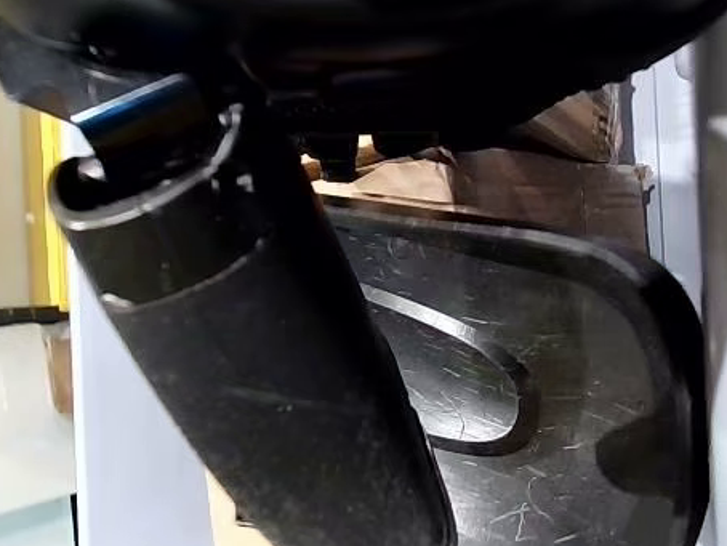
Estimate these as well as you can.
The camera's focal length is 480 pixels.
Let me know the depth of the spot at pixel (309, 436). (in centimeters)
7.2
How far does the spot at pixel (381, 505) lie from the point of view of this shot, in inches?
3.1
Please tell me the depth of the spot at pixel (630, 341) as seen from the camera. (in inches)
4.2
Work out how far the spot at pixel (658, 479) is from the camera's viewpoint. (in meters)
0.105
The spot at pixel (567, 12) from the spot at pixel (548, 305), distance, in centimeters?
7.8
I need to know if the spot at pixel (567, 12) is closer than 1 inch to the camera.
No.
